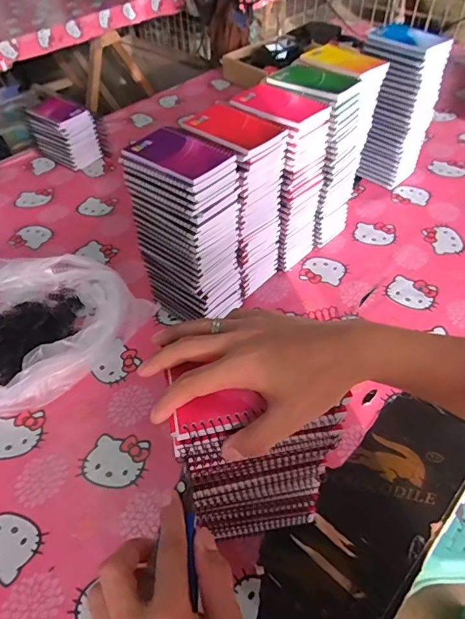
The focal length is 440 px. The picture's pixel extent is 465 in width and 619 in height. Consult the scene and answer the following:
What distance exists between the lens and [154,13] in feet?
7.881

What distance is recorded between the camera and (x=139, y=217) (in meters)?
0.649

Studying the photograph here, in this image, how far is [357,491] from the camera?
1.843 feet

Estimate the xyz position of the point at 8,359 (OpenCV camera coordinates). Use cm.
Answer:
(-35.9, 7.9, 70.2)

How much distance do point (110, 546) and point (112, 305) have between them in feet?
1.178

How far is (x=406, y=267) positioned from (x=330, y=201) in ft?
0.631

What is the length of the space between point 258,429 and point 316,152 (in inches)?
20.97

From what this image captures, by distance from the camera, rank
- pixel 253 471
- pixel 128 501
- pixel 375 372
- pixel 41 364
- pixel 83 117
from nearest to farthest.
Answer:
1. pixel 375 372
2. pixel 253 471
3. pixel 128 501
4. pixel 41 364
5. pixel 83 117

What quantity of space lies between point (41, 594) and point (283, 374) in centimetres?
42.3

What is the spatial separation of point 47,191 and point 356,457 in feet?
3.013

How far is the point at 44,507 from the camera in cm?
56.4

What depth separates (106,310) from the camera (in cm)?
72.3

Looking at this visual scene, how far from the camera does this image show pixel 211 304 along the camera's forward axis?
70.9 centimetres

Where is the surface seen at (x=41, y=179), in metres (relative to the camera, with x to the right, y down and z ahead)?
(-0.486, -0.331, 1.116)

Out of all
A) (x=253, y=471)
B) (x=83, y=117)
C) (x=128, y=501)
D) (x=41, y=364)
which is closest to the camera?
(x=253, y=471)

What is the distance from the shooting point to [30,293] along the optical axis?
78.7cm

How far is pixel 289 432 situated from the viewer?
11.73 inches

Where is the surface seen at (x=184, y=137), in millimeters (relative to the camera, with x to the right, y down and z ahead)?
(-66, -238, 607)

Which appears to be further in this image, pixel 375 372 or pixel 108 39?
pixel 108 39

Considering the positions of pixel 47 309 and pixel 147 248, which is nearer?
pixel 147 248

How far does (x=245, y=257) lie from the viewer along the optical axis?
724mm

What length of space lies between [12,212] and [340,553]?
0.956m
